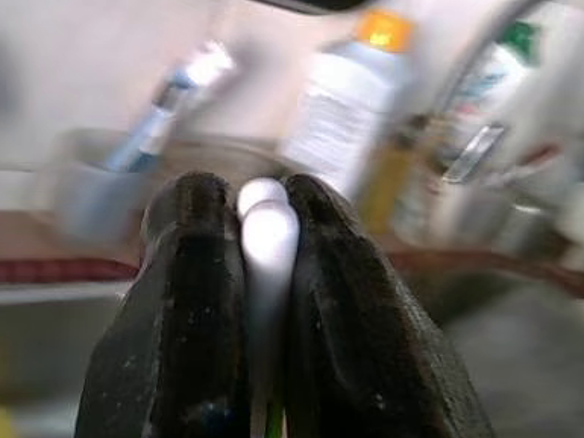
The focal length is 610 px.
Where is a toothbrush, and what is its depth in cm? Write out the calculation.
Position in the image: (194, 81)
Edges: (117, 171), (225, 48)
Size in pixels = √((225 − 117)² + (171 − 48)²) = 164 px
Physical size ≈ 11.8 cm
Distance from the camera = focal length × physical size / size in pixels = 610 × 11.8 / 164 = 43.9 cm
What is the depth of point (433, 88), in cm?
62.3
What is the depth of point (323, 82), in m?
0.49
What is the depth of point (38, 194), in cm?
47.7
